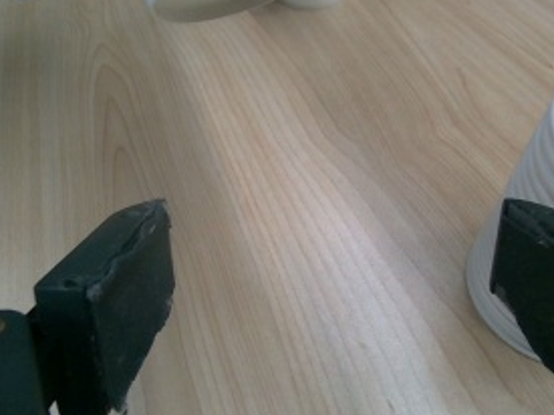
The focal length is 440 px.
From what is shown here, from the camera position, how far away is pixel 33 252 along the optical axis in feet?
0.748

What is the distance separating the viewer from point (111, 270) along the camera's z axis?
7.0 cm

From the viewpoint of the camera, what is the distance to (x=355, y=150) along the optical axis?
9.94 inches

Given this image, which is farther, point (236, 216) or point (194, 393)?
point (236, 216)

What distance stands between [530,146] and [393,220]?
0.089 meters

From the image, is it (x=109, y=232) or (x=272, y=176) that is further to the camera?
(x=272, y=176)

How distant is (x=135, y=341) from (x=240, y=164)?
0.592ft

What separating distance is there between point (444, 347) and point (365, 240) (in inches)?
2.39

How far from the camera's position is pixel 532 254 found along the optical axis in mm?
80

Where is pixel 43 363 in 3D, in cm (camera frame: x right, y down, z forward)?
(-3.4, 2.3, 6.6)

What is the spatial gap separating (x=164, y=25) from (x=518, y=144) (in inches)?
10.70

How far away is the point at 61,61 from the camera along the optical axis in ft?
1.072

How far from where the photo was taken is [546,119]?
130 mm

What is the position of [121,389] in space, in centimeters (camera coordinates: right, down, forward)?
(-2.5, 3.0, 7.3)

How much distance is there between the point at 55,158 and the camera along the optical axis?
0.268 m

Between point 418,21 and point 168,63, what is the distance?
18.9 cm

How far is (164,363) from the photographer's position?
189mm

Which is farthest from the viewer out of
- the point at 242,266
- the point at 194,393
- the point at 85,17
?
the point at 85,17

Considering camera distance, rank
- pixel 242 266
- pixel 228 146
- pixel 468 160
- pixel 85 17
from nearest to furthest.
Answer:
pixel 242 266
pixel 468 160
pixel 228 146
pixel 85 17

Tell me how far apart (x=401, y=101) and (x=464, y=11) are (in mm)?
122

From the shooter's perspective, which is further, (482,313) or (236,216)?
(236,216)

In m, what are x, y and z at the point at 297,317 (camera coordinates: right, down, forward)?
(0.009, 0.049, 0.196)

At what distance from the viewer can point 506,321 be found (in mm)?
173
